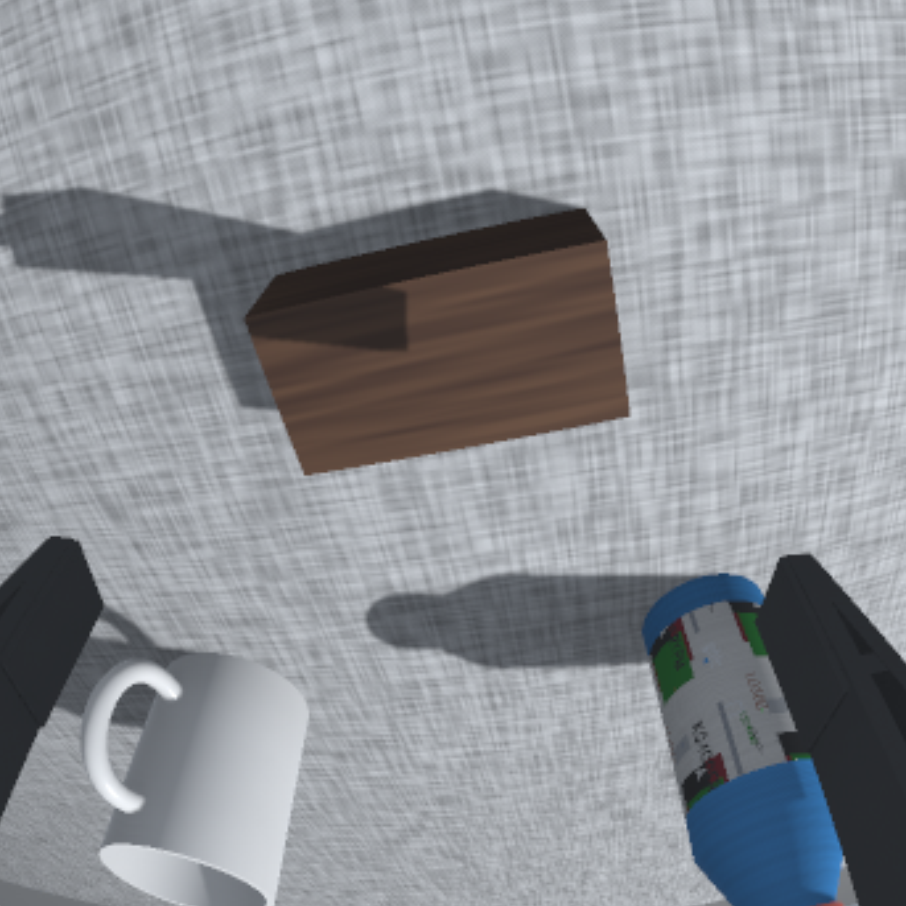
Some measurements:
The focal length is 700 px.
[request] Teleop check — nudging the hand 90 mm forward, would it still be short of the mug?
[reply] no
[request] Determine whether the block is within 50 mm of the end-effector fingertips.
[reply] no
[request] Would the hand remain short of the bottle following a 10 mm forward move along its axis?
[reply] yes
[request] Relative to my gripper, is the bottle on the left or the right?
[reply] right
